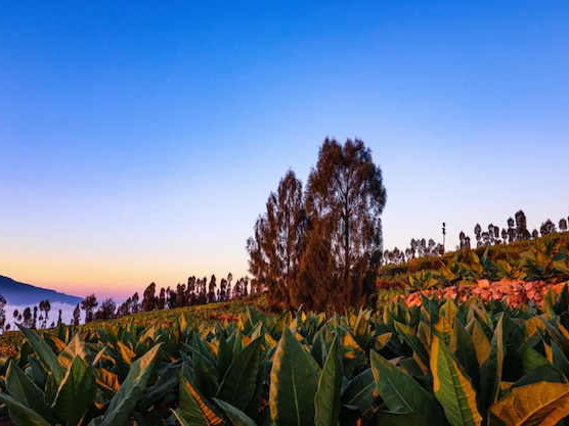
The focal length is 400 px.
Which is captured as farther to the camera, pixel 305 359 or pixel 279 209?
pixel 279 209

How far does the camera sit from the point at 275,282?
26.3 m

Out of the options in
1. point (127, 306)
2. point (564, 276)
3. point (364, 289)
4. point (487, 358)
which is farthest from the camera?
point (127, 306)

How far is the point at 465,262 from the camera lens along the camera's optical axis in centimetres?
1101

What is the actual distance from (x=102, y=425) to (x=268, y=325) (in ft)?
5.45

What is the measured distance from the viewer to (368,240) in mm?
15316

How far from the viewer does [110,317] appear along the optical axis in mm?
46815

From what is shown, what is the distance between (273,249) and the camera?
2775 cm

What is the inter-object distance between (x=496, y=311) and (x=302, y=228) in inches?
958

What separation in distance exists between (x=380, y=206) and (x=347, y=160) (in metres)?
2.84

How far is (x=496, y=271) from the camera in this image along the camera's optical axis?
9.31 meters

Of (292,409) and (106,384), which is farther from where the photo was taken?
(106,384)

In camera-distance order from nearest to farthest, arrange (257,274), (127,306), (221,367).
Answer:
(221,367)
(257,274)
(127,306)

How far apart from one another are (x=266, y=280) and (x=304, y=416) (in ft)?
86.9

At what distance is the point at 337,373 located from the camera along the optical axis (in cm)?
96

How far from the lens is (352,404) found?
1.24 metres

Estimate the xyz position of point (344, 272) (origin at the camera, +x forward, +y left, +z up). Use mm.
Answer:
(14318, -2136, -2128)

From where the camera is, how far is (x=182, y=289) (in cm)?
6136

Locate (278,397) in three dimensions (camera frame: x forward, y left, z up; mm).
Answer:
(1045, 15, -486)

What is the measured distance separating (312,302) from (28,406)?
1316cm

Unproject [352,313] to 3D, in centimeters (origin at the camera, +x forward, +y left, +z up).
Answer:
(327, -55, -82)

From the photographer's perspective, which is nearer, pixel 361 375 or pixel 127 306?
pixel 361 375

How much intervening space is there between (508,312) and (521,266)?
722cm
